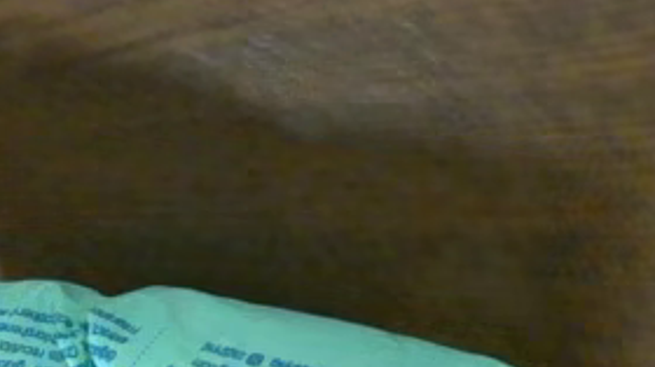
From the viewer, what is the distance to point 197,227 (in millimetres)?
111

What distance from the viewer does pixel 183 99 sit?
10.7cm

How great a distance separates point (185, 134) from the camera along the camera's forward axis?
108mm

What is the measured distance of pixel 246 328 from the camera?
0.292 ft

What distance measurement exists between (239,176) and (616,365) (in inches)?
2.06

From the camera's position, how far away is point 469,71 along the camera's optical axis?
88 mm

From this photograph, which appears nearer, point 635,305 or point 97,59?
point 635,305

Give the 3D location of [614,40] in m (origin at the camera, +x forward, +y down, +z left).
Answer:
(0.080, -0.014, -0.028)

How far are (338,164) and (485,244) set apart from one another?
21 millimetres

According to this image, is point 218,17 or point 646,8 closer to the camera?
point 646,8

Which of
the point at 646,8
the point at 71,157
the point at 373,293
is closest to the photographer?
the point at 646,8

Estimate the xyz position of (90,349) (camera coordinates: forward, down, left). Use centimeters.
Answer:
(9.1, 2.1, 3.0)

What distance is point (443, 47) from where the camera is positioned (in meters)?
0.089

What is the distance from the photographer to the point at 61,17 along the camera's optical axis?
115mm

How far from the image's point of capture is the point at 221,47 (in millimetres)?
102

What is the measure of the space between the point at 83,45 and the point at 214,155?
1.10 inches

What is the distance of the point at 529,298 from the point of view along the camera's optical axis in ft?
0.294

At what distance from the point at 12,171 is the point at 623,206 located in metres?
0.097

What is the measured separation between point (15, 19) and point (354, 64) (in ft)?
0.198

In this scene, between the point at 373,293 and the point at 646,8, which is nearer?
the point at 646,8

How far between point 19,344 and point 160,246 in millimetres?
28

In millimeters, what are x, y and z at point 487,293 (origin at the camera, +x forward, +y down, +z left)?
(92, 13, -19)

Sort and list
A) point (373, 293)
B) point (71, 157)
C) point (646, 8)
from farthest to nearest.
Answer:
point (71, 157) → point (373, 293) → point (646, 8)
